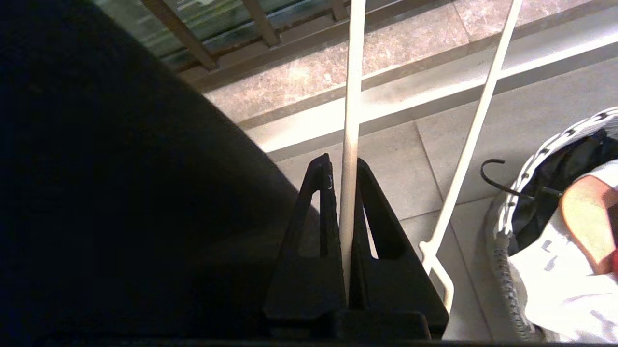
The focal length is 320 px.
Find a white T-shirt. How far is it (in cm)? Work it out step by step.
Position in the image: (567, 297)
Opposite edges: (532, 322), (592, 271)
Size in the image = sqrt((592 - 532)^2 + (322 - 271)^2) = 79 px
True size: about 9.2 cm
Depth = focal length * true size / size in the image = 320 * 9.2 / 79 = 37.3 cm
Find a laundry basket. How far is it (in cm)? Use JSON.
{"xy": [604, 119], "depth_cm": 38.9}
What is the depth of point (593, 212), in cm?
37.1
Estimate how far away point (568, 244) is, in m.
0.384
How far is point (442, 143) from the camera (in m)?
0.755
